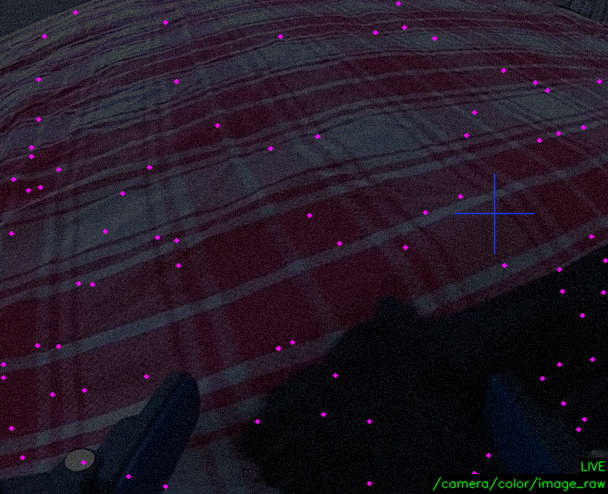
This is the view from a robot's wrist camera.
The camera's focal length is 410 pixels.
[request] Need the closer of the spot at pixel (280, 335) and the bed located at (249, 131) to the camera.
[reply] the spot at pixel (280, 335)
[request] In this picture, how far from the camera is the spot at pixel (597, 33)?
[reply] 19.3 inches
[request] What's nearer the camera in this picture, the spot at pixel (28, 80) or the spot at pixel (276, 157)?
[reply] the spot at pixel (276, 157)
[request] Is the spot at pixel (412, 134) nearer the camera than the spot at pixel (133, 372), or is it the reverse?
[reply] the spot at pixel (133, 372)
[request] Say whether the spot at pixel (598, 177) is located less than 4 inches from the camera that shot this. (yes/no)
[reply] no
